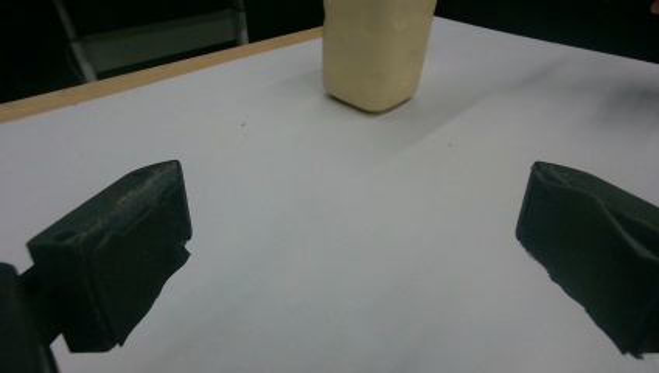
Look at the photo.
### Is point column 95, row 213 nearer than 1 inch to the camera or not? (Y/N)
N

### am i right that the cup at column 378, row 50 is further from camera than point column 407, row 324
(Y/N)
Y

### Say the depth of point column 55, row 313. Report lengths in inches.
~2.2 inches

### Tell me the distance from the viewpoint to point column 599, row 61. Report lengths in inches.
~18.5 inches

